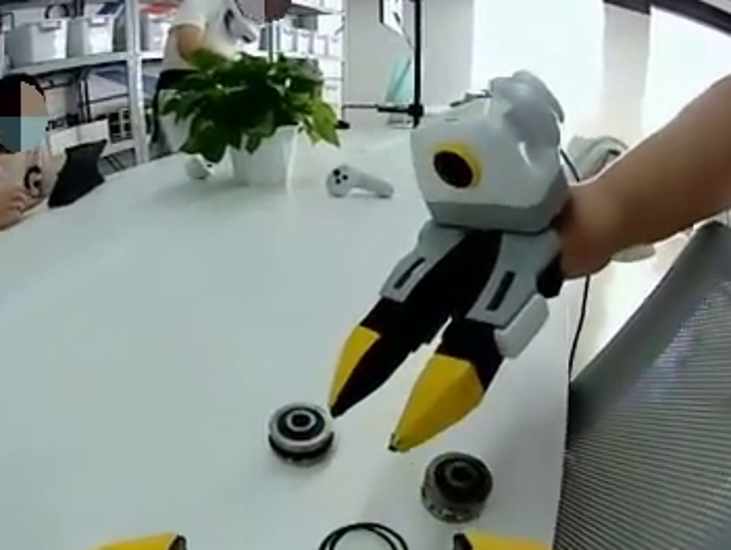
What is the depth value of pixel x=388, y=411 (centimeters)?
I'd estimate 31.0 cm.
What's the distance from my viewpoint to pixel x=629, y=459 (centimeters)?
The depth is 24.2 cm.
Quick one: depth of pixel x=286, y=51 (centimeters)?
348.7 cm.
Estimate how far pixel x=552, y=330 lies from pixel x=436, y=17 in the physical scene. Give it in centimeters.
That's roughly 533.6 cm.
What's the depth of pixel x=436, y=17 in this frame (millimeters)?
Close to 4653 mm.
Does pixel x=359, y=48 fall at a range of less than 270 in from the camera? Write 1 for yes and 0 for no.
1
